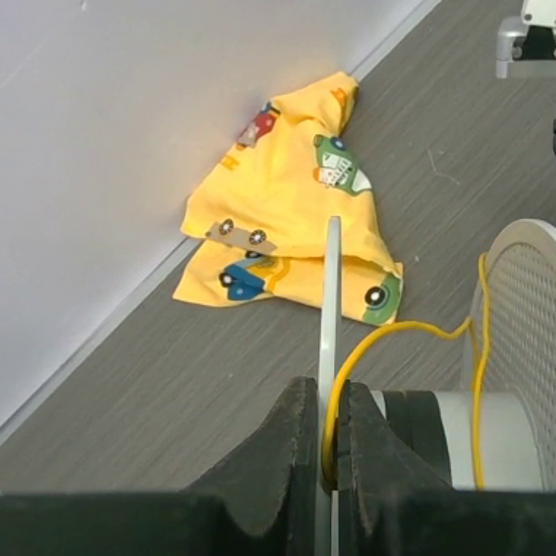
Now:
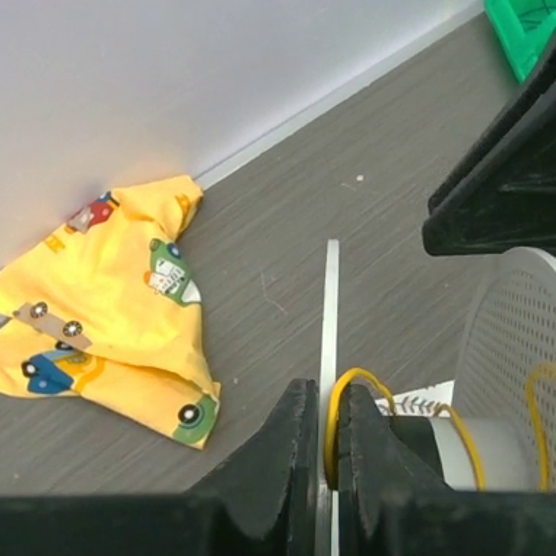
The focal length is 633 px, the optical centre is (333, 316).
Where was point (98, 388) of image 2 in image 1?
[288, 286]
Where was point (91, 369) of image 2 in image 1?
[279, 270]
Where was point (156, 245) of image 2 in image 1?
[320, 141]
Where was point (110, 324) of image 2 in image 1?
[289, 226]
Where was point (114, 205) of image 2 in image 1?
[276, 113]
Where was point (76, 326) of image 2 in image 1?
[260, 234]
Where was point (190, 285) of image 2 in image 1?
[359, 174]
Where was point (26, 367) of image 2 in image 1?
[223, 278]
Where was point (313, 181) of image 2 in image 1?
[469, 44]
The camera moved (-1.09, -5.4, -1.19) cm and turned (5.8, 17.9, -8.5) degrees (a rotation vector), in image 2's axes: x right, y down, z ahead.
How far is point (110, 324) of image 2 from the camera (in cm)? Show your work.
Match in image 1: (289, 226)
Lens distortion: small
With the camera's turn undone = (289, 226) rotated by (-5.8, -17.9, 8.5) degrees = (91, 266)
Parallax in y = 266 - 324 = -58 px
Pixels from centre = 266 - 316 = -50 px
Depth = (focal length * move down - pixels from centre * move ahead) / parallax = (633 * (-5.4) - (-50) * (-1.19)) / (-58) = (-3418.2 - 59.5) / (-58) = -3477.7 / (-58) = 60.0 cm
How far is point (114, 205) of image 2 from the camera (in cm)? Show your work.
Match in image 1: (276, 113)
Lens distortion: small
With the camera's turn undone = (276, 113) rotated by (-5.8, -17.9, 8.5) degrees = (98, 148)
Parallax in y = 148 - 205 = -57 px
Pixels from centre = 148 - 316 = -168 px
Depth = (focal length * move down - pixels from centre * move ahead) / parallax = (633 * (-5.4) - (-168) * (-1.19)) / (-57) = (-3418.2 - 199.92) / (-57) = -3618.12 / (-57) = 63.5 cm
